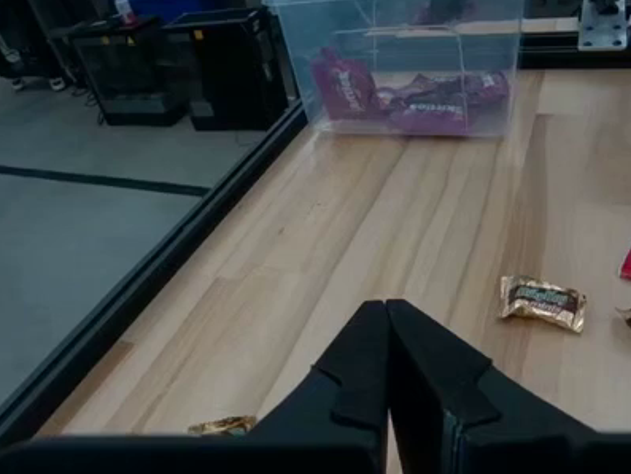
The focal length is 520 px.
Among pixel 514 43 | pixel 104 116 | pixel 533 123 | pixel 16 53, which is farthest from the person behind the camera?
pixel 16 53

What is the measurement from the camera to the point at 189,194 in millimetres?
2232

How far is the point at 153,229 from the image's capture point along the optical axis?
81.37 inches

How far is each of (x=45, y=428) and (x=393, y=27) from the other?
16.19 inches

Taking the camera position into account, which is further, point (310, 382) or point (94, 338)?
point (94, 338)

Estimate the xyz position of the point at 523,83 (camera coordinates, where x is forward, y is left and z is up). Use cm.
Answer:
(58.3, -24.0, 17.7)

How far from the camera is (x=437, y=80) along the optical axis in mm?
478

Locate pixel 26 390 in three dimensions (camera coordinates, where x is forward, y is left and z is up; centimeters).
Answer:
(33.6, 18.7, -9.9)

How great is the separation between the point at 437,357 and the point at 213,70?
264.2cm

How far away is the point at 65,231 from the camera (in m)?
2.199

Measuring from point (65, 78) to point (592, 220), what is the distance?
403.6 centimetres

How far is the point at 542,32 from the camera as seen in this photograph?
0.635 metres

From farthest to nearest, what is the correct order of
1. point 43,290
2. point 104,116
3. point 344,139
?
1. point 104,116
2. point 43,290
3. point 344,139

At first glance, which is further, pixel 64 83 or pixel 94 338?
pixel 64 83

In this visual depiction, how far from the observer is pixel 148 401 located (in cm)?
33.1

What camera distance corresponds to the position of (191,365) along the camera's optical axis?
34.8cm

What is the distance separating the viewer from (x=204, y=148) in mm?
2567

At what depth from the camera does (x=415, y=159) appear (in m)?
0.497

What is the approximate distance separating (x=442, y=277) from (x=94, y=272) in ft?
5.923

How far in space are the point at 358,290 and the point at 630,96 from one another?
37.4cm

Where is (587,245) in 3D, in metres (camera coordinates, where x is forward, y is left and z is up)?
(0.363, -0.196, -0.006)

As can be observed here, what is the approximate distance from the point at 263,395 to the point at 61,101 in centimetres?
384.2

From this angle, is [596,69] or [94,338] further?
[596,69]
